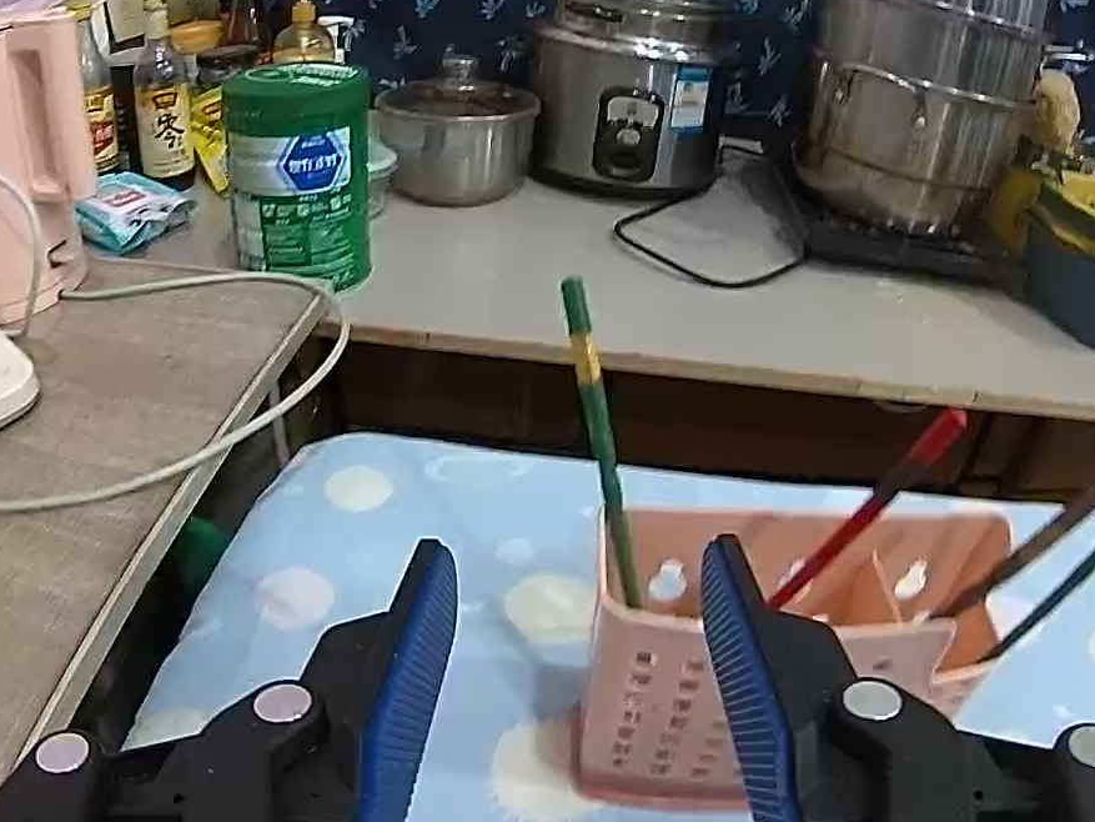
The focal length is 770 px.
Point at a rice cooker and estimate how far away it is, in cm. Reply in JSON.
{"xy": [632, 43], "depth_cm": 79.4}
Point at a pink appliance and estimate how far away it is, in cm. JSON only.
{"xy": [8, 76], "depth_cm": 43.6}
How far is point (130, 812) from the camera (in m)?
0.061
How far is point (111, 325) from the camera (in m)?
0.532
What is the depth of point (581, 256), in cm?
76.8
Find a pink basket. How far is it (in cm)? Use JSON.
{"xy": [652, 720], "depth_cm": 29.3}
